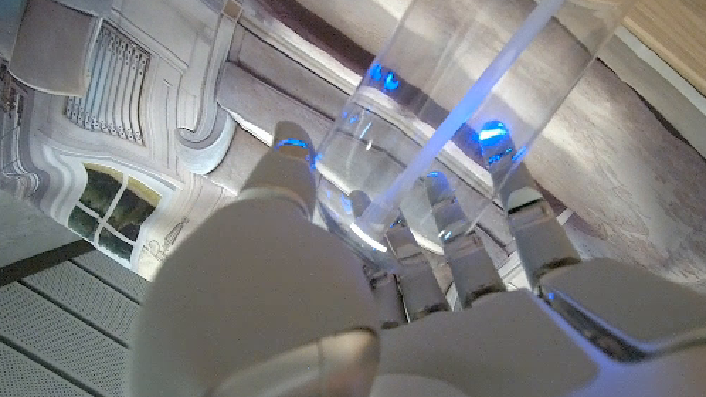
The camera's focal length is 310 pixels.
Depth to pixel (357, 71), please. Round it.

From the lens, pixel (357, 71) is about 0.52 m away.

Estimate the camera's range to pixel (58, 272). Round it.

In this image, the depth of pixel (58, 272) is roughly 1.45 m.

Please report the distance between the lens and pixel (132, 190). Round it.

The camera is separated from pixel (132, 190) by 0.77 m.

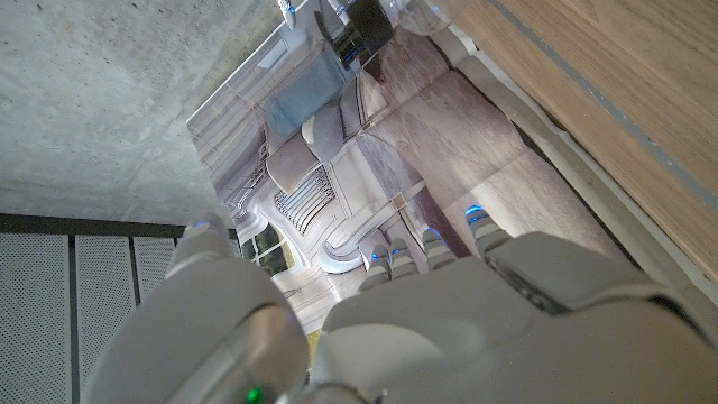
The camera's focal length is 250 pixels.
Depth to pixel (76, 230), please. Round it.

From the lens, pixel (76, 230) is about 1.12 m away.

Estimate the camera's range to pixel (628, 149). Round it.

In this image, the depth of pixel (628, 149) is roughly 0.29 m.

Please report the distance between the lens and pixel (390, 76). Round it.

The camera is separated from pixel (390, 76) by 0.56 m.

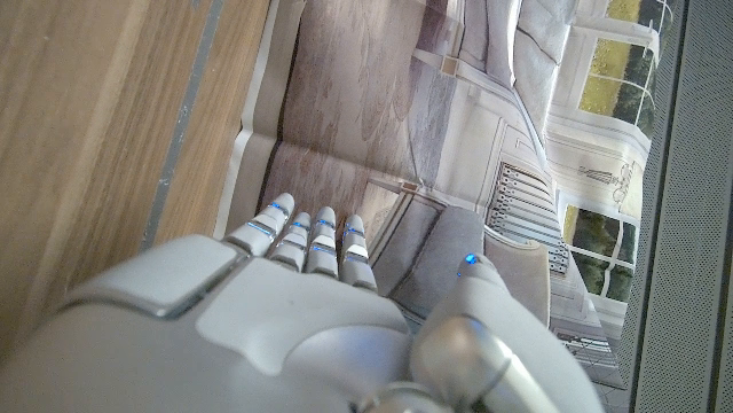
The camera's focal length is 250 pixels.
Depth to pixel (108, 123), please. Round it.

From the lens, pixel (108, 123) is about 0.16 m away.

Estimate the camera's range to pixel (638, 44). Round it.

In this image, the depth of pixel (638, 44) is roughly 0.55 m.

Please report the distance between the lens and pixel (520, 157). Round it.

The camera is separated from pixel (520, 157) by 0.42 m.

